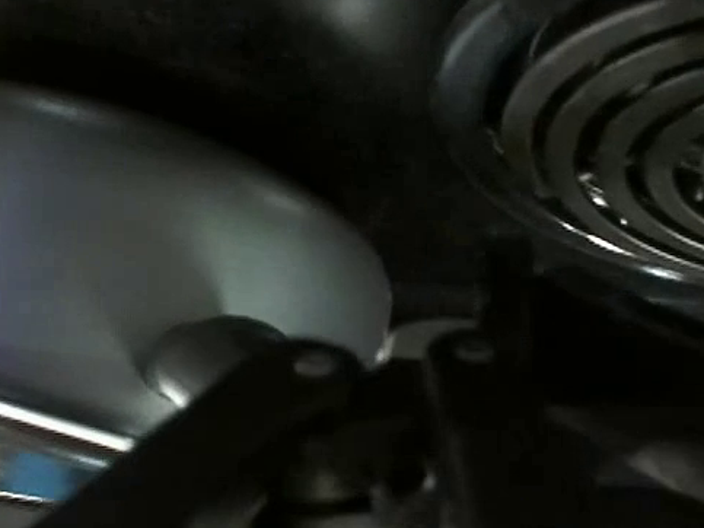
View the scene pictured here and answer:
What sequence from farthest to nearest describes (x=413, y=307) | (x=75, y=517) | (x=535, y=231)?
(x=413, y=307), (x=535, y=231), (x=75, y=517)

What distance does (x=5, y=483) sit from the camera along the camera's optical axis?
518 mm

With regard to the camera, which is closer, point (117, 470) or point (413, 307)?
point (117, 470)

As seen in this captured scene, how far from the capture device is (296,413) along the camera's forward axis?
4.54 inches

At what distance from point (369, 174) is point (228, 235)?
0.059 meters

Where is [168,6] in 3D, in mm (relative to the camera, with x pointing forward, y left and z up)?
(262, 46, 64)

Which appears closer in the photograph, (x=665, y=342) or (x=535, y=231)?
(x=665, y=342)

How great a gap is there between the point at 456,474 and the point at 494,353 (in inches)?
1.27

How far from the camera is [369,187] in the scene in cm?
33.5

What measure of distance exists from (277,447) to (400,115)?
0.190 m

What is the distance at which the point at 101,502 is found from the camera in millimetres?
100

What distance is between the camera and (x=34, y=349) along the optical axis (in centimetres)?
25.6

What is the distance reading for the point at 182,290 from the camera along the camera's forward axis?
10.75 inches

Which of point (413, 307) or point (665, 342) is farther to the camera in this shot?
point (413, 307)

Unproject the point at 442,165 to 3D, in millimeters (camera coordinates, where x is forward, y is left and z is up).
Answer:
(311, -26, 29)

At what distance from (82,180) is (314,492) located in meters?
0.176

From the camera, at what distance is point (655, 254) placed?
12.04 inches

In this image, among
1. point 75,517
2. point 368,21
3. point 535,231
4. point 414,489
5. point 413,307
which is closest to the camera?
point 75,517

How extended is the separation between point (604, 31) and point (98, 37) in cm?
13.7

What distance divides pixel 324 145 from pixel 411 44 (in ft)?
0.217

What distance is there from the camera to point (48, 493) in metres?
0.505

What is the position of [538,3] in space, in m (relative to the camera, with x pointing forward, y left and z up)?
(0.222, -0.039, 0.055)

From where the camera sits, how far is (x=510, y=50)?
23.9cm
